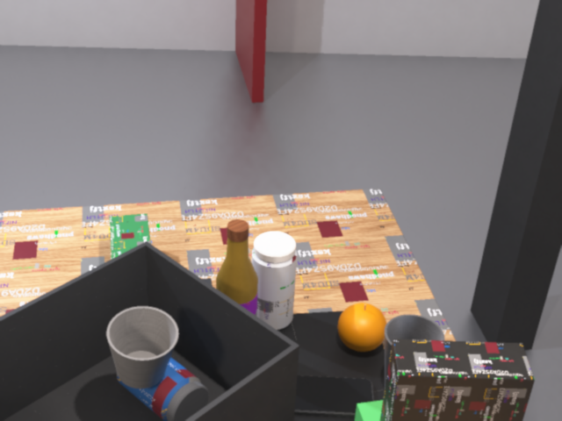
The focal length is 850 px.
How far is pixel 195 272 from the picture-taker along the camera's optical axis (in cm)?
144.2

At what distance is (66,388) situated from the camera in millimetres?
1206

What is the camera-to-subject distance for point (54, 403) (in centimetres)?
118.3

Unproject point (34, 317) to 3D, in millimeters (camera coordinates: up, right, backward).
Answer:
(-141, -324, -1116)

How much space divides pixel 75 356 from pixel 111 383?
0.213 feet

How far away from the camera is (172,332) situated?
111.6 cm

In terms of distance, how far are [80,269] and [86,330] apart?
25.2 centimetres

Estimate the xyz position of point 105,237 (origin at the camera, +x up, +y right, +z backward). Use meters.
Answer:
(-0.048, -0.312, -1.513)

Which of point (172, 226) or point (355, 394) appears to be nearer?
point (355, 394)

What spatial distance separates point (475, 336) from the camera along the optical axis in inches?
102.14

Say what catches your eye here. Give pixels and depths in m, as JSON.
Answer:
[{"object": "jar", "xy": [275, 277], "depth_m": 1.263}, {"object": "cup", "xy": [141, 342], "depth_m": 1.154}]

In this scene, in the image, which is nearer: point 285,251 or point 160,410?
point 160,410

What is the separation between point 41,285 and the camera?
1396 millimetres

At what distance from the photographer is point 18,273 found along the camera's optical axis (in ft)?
4.66

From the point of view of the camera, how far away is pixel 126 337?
1.14 metres

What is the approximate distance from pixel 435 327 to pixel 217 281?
1.033 ft

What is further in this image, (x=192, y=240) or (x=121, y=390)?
(x=192, y=240)

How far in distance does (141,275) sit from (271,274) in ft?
0.62
